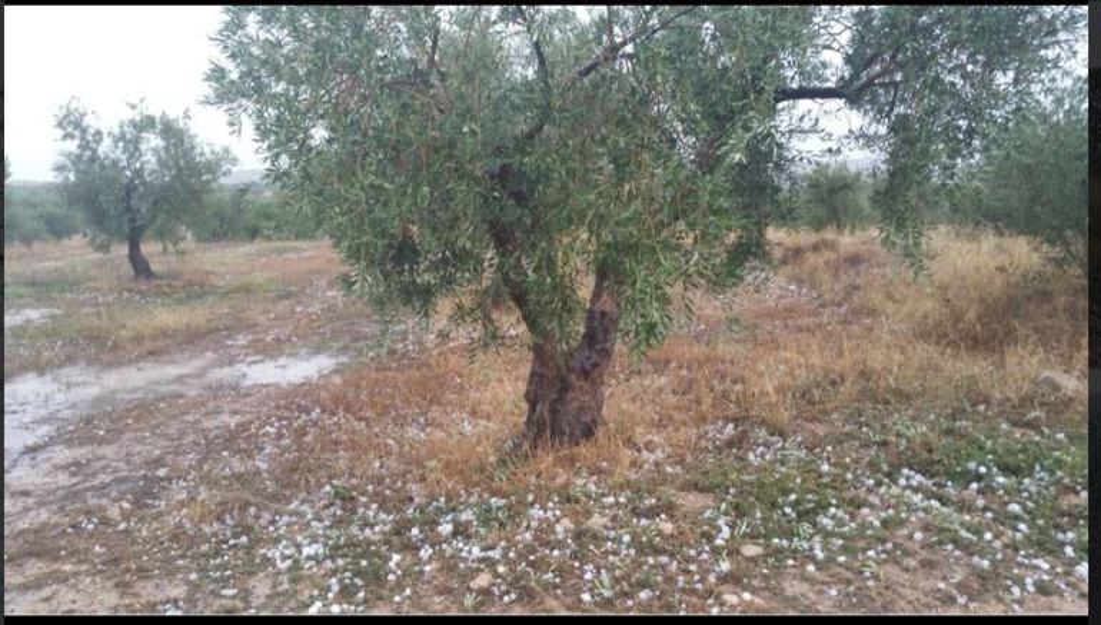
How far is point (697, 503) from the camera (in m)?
6.49
